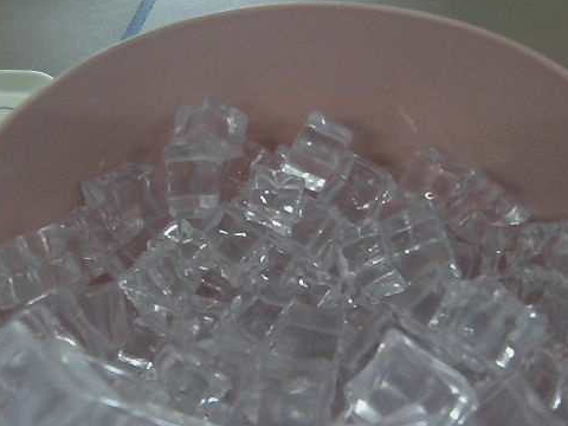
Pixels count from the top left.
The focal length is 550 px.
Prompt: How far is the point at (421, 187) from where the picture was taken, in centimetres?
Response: I'd estimate 21.5 centimetres.

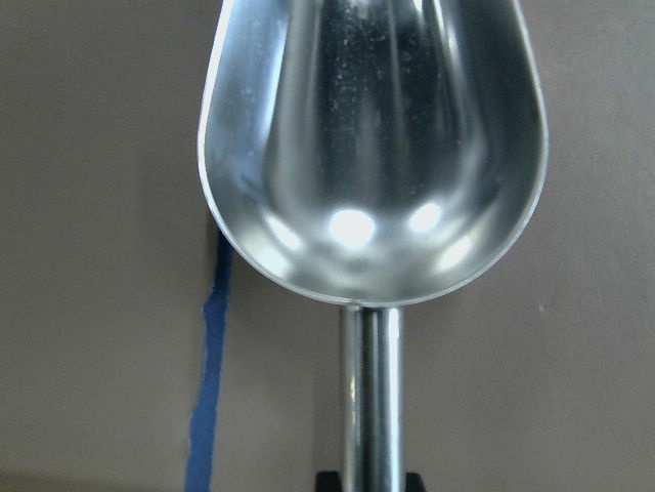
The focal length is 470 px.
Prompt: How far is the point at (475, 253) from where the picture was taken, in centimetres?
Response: I'd estimate 13.3 centimetres.

